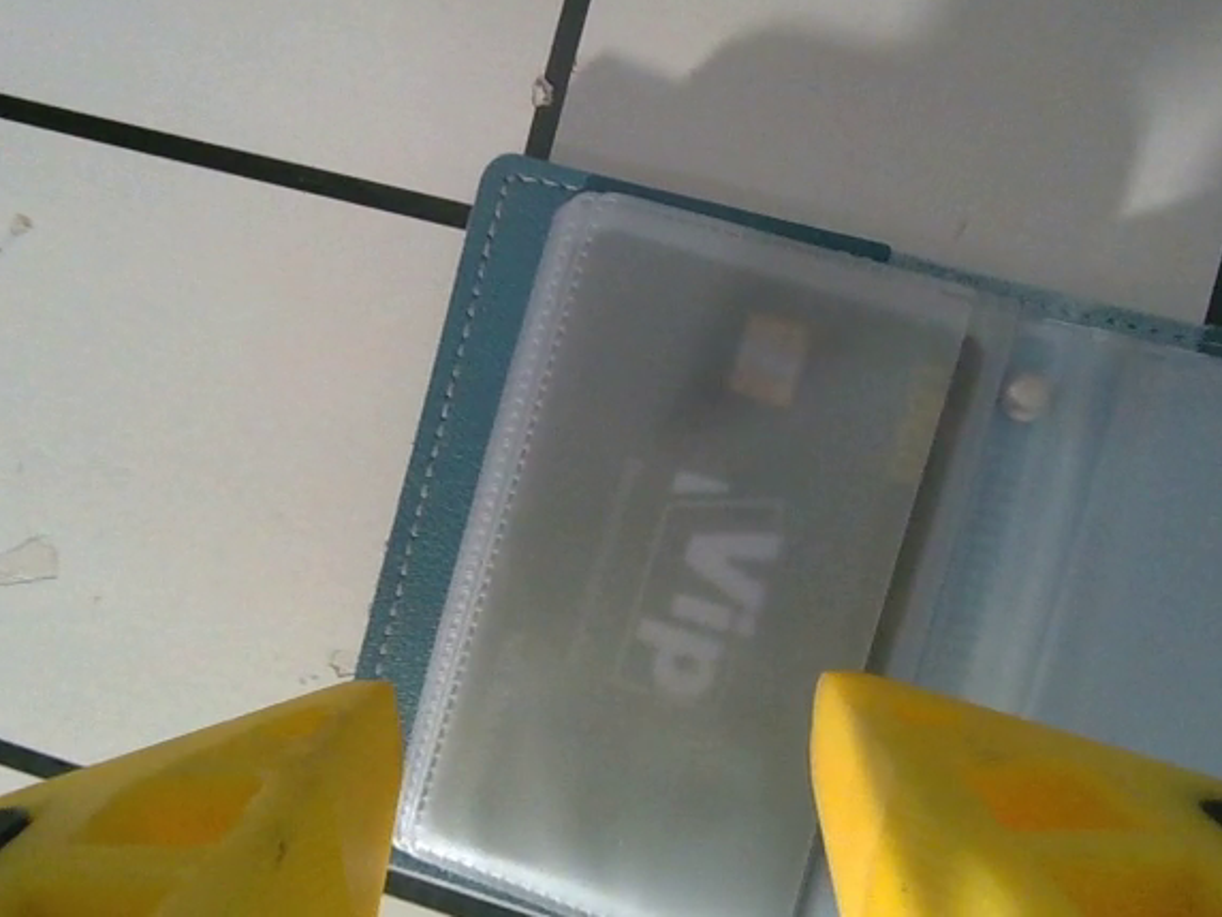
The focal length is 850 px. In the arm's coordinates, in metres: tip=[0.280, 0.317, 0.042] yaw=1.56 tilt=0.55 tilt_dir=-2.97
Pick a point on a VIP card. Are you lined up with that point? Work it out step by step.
VIP card: at (733, 554)
Where the gripper would land: (619, 676)
Error right in the picture ~ 0.016 m
Error up in the picture ~ 0.016 m
Picture right, in the arm's axes = (cos(yaw), sin(yaw)) = (cos(1.56), sin(1.56)) = (0.011, 1.000)
Picture up, in the arm's axes = (-sin(yaw), cos(yaw)) = (-1.000, 0.011)
Move = error right * picture right + error up * picture up = 0.016 * (0.011, 1.000) + 0.016 * (-1.000, 0.011) = (-0.016, 0.016) m
Target = tip + move = (0.280, 0.317) + (-0.016, 0.016) = (0.264, 0.333) m
Length of the move = sqrt((-0.016)**2 + 0.016**2) = 0.023 m
Lined up (within 0.02 m)? 0.023 >= 0.02, so no
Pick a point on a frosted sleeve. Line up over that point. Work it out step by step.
Frosted sleeve: at (524, 620)
Where the gripper would land: (619, 676)
Error right in the picture ~ -0.013 m
Error up in the picture ~ 0.008 m
Picture right, in the arm's axes = (cos(yaw), sin(yaw)) = (cos(1.56), sin(1.56)) = (0.011, 1.000)
Picture up, in the arm's axes = (-sin(yaw), cos(yaw)) = (-1.000, 0.011)
Move = error right * picture right + error up * picture up = -0.013 * (0.011, 1.000) + 0.008 * (-1.000, 0.011) = (-0.008, -0.013) m
Target = tip + move = (0.280, 0.317) + (-0.008, -0.013) = (0.272, 0.304) m
Length of the move = sqrt((-0.008)**2 + (-0.013)**2) = 0.015 m
Already lined up (within 0.02 m)? 0.015 < 0.02, so yes
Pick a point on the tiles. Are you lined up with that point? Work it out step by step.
Tiles: at (178, 364)
Where the gripper would land: (619, 676)
Error right in the picture ~ -0.069 m
Error up in the picture ~ 0.046 m
Picture right, in the arm's axes = (cos(yaw), sin(yaw)) = (cos(1.56), sin(1.56)) = (0.011, 1.000)
Picture up, in the arm's axes = (-sin(yaw), cos(yaw)) = (-1.000, 0.011)
Move = error right * picture right + error up * picture up = -0.069 * (0.011, 1.000) + 0.046 * (-1.000, 0.011) = (-0.047, -0.068) m
Target = tip + move = (0.280, 0.317) + (-0.047, -0.068) = (0.233, 0.249) m
Length of the move = sqrt((-0.047)**2 + (-0.068)**2) = 0.083 m
Lined up (within 0.02 m)? 0.083 >= 0.02, so no
